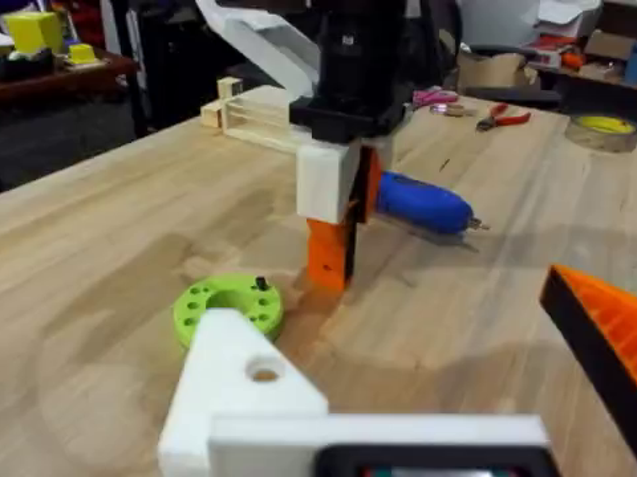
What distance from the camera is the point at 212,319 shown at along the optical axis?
0.500 ft

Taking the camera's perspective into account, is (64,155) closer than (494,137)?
No

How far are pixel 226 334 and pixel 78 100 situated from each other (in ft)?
12.791

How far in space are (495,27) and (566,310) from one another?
8.069 ft

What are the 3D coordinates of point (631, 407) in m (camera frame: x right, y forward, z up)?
(0.100, 0.153, -0.054)

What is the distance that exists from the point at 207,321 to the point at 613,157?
0.758 meters

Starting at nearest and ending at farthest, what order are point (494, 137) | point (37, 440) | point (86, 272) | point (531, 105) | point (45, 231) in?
point (37, 440)
point (86, 272)
point (45, 231)
point (494, 137)
point (531, 105)

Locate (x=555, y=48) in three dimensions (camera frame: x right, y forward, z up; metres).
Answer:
(1.137, 2.315, 0.914)

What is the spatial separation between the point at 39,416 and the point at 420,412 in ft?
0.850

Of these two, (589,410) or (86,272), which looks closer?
(589,410)

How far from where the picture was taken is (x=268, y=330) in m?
0.373

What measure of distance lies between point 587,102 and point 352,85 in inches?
98.31

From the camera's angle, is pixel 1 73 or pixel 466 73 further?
pixel 466 73

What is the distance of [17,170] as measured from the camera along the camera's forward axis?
255.0 cm

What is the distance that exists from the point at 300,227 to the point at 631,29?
2632mm

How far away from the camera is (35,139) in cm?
290.2

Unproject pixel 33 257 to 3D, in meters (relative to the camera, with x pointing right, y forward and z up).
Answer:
(-0.278, 0.476, -0.019)

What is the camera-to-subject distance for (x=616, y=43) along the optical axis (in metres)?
2.398

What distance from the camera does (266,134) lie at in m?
0.728

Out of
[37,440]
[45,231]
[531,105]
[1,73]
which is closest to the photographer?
[37,440]

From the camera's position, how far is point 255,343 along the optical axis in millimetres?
145

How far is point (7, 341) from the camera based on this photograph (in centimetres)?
38.4

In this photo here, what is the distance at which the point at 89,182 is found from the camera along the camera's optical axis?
2.013 feet
